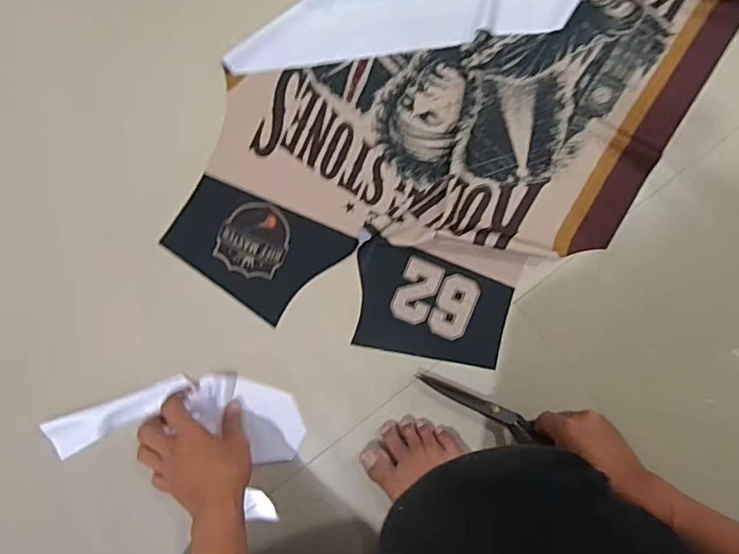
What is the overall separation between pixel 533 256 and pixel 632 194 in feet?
0.505

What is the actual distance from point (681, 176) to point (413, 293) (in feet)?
1.241

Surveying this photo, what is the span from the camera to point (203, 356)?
84.4 centimetres

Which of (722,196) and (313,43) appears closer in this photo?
(722,196)

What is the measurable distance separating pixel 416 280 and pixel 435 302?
37 millimetres

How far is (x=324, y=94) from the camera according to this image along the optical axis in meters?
0.721

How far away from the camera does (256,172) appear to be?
71.3 cm

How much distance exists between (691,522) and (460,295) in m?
0.346

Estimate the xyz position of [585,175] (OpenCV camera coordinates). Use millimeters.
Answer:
(278, -130, 675)

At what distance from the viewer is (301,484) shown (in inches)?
25.80

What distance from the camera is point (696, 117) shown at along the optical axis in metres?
0.678

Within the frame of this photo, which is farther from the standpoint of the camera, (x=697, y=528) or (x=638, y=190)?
(x=638, y=190)

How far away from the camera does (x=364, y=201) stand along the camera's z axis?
698 mm

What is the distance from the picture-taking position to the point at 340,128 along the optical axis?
0.714 meters

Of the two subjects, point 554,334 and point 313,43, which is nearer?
point 554,334

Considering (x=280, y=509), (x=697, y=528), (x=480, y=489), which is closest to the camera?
(x=480, y=489)

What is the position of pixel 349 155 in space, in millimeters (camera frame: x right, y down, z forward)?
(-24, -156, 708)

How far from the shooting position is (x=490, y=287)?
2.190ft

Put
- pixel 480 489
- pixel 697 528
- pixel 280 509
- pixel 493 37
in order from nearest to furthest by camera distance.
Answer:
pixel 480 489 < pixel 697 528 < pixel 280 509 < pixel 493 37

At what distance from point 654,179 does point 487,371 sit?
32.8 centimetres

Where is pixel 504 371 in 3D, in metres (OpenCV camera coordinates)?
(0.172, 0.120, 0.664)

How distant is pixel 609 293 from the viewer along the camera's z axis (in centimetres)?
67.2

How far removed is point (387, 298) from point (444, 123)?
0.240 meters
